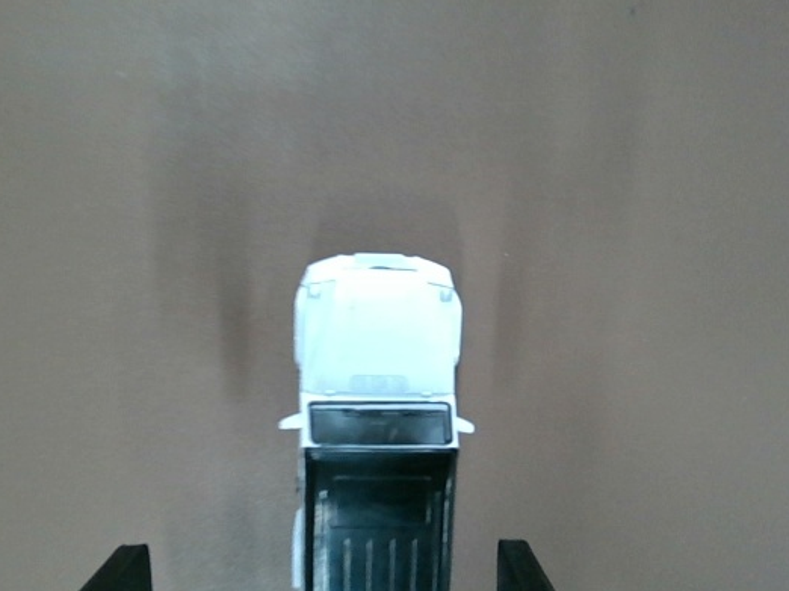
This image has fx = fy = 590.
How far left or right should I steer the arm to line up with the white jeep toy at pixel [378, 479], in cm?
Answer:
1.4 centimeters right
